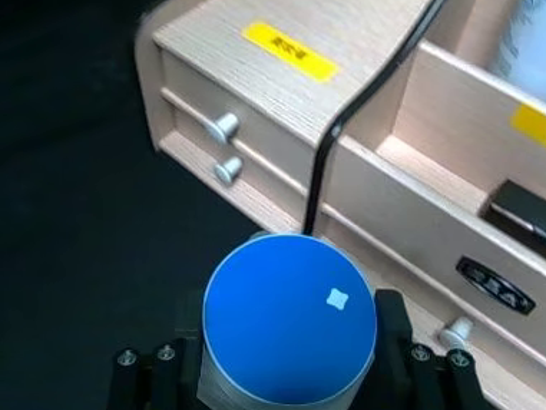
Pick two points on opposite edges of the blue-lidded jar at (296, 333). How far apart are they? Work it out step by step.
Real size ~ 4.6 cm
Endpoints: (202, 328), (376, 338)
Size in the image = sqrt((376 - 202)**2 + (338 - 328)**2) = 174 px
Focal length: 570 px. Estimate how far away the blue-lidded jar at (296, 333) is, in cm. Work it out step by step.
Depth = focal length * real size / size in the image = 570 * 4.6 / 174 = 15.1 cm
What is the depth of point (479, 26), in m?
0.29
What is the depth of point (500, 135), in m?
0.24
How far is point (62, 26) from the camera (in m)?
0.40
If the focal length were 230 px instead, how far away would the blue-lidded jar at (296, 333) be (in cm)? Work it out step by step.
Depth = focal length * real size / size in the image = 230 * 4.6 / 174 = 6.1 cm
